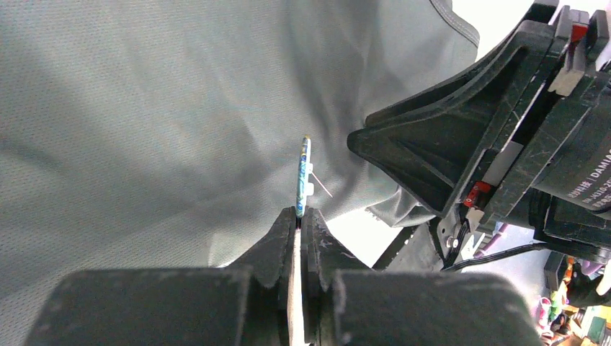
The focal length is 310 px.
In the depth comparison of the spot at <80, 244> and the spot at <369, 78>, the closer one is the spot at <80, 244>.
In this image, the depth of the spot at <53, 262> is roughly 11.5 centimeters.
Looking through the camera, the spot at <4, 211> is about 10.9 centimeters away.
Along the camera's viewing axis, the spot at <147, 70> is 14.2 centimeters out.
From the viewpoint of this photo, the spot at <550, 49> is 11.0 centimeters away.
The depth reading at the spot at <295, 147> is 19.7 centimeters.
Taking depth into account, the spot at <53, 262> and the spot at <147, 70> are 8.8 centimeters apart.
